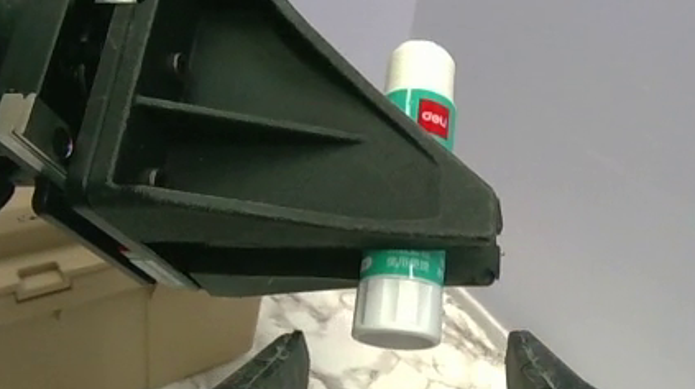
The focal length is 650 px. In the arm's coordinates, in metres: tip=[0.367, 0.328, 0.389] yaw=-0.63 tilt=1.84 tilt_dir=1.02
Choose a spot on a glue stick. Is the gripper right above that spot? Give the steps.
Glue stick: pixel (398, 306)
Spot straight below the gripper: (405, 348)
Gap right in the image ≈ -0.006 m
Gap up in the image ≈ -0.004 m
Image right, in the arm's axes = (cos(yaw), sin(yaw)) = (cos(-0.63), sin(-0.63)) = (0.808, -0.589)
Image up, in the arm's axes = (-sin(yaw), cos(yaw)) = (0.589, 0.808)
Move = gap right × image right + gap up × image up = -0.006 × (0.808, -0.589) + (-0.004) × (0.589, 0.808) = (-0.007, 0.000) m
New position = tip + move = (0.367, 0.328) + (-0.007, 0.000) = (0.360, 0.328) m
Distance to move = √((-0.007)² + 0.000²) = 0.007 m
Lined up (within 0.02 m)? 0.007 < 0.02, so yes
